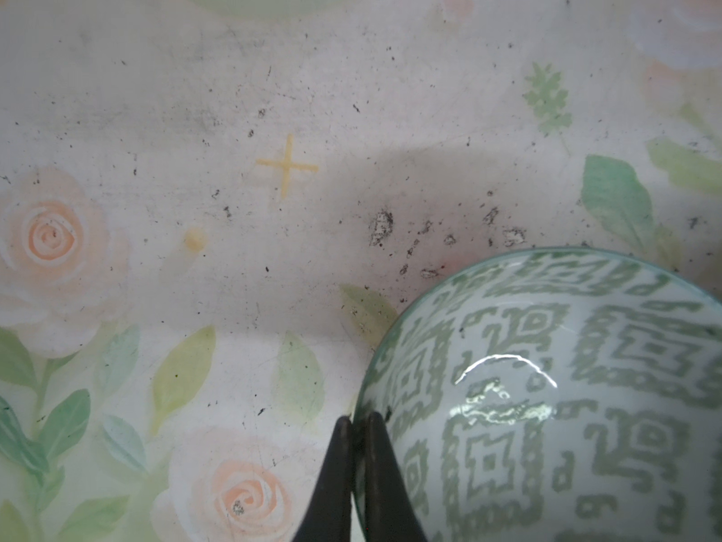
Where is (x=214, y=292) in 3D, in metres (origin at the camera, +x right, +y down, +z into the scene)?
(-0.081, 0.011, 0.167)

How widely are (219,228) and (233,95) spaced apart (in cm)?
6.7

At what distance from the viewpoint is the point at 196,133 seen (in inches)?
6.41

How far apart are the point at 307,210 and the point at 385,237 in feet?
0.145

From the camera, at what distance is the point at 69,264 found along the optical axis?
6.68 inches

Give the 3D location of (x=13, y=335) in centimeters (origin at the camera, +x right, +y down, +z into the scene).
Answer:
(-19.8, 3.4, 17.3)

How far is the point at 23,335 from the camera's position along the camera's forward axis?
0.173m

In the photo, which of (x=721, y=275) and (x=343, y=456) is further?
(x=721, y=275)

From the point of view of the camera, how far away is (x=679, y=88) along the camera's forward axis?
0.501ft

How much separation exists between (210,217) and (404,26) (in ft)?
0.460

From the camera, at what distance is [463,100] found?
0.515 feet

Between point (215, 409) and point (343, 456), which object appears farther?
point (215, 409)

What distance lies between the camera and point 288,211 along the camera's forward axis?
0.536 feet

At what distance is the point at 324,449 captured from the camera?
0.559 ft

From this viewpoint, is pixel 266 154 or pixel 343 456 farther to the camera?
pixel 266 154

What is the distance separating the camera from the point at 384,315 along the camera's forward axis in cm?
16.5

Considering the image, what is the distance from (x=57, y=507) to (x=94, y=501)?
0.023m

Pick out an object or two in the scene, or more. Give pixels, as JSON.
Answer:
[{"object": "grey-green bowl", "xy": [594, 399]}]
